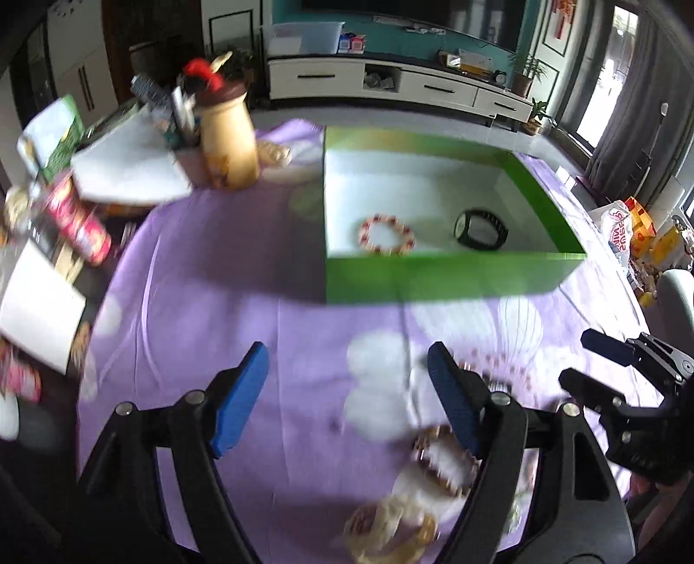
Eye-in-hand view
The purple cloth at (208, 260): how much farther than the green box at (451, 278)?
45 mm

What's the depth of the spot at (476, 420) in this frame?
66 mm

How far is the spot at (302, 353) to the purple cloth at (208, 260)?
141 mm

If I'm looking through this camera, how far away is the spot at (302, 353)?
207 mm

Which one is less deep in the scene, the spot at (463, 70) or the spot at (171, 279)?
The spot at (171, 279)

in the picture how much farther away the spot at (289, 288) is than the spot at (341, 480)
90 mm

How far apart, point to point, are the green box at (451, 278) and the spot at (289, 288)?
143 mm

